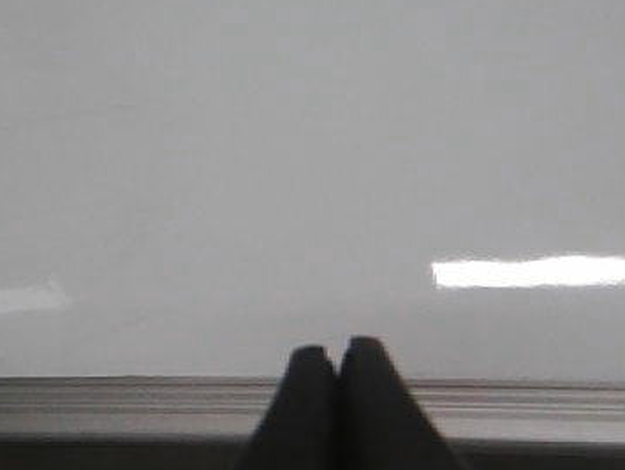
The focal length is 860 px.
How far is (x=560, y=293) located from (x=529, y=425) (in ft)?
0.128

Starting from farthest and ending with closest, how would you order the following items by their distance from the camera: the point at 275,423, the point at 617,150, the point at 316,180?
the point at 316,180 → the point at 617,150 → the point at 275,423

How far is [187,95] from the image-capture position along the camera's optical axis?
0.920ft

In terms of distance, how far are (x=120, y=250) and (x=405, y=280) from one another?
95 mm

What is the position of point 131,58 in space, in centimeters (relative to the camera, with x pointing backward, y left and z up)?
(-28.6, 6.0, 5.9)

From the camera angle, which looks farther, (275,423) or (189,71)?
(189,71)

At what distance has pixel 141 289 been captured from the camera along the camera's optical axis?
28.6cm

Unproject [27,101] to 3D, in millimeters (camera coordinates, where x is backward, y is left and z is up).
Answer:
(-296, 97, 46)

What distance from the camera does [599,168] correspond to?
24.9cm

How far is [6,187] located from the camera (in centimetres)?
29.8

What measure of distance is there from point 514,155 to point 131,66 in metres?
0.129

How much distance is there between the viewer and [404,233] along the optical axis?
0.264m

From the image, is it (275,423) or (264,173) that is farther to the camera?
(264,173)

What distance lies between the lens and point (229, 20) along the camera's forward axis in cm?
27.6

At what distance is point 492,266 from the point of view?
0.258m

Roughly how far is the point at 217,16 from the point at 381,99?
6.1 centimetres

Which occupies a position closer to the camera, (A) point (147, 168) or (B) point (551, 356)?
(B) point (551, 356)

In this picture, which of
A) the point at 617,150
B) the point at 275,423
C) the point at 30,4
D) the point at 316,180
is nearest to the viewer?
the point at 275,423

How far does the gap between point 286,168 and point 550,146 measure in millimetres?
81

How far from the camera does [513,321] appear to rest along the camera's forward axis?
0.257m

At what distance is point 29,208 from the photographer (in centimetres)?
29.5

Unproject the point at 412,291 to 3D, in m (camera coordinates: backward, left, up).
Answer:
(-0.264, -0.031, -0.017)

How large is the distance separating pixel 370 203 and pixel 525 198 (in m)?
0.047
